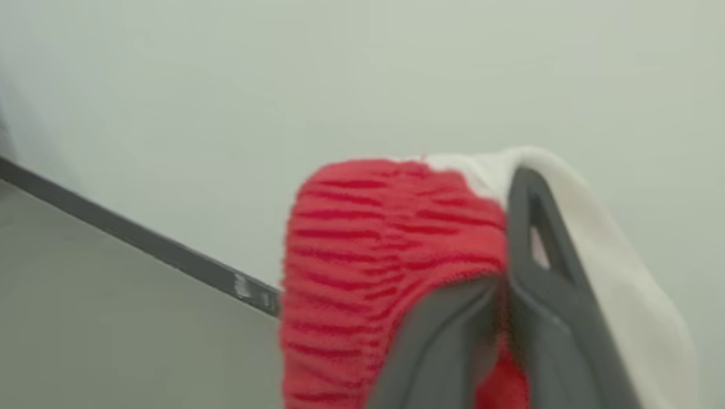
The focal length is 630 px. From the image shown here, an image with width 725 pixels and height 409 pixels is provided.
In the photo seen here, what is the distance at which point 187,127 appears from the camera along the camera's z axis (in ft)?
2.874

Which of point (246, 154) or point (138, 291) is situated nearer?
point (246, 154)

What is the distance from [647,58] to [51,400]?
0.758m

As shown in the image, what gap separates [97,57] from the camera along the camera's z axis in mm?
940

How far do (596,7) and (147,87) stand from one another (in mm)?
624

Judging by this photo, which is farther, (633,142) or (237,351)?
(237,351)

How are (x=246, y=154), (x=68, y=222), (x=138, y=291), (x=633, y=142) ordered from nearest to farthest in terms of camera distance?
(x=633, y=142) → (x=246, y=154) → (x=138, y=291) → (x=68, y=222)

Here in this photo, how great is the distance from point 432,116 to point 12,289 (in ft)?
2.287

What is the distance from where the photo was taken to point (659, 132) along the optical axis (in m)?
0.488

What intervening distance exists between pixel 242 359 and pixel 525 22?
0.574 metres

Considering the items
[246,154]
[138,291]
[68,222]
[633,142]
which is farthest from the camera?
[68,222]

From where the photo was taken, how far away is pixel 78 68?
0.982 m

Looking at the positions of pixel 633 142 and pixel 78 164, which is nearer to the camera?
pixel 633 142

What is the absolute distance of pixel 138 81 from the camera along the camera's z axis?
90.4 centimetres

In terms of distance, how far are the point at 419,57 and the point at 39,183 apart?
0.835 meters

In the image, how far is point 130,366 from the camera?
0.861m

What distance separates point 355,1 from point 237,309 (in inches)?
19.91

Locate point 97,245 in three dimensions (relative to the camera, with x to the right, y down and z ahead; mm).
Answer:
(-408, 63, 1082)

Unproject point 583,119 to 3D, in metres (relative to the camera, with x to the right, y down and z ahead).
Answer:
(0.191, -0.073, 0.526)

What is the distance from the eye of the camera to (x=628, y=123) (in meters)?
0.500

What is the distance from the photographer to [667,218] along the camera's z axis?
512 millimetres

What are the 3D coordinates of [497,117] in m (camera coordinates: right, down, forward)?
(0.126, -0.081, 0.578)

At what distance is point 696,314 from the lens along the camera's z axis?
530 mm
